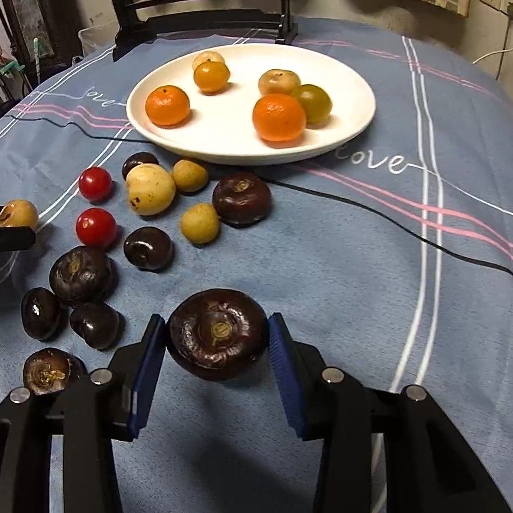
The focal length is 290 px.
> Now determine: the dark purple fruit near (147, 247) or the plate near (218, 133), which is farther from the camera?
That's the plate.
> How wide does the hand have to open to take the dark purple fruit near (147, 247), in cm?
Something like 3.4 cm.
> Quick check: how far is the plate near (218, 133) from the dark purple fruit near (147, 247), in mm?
Around 140 mm.
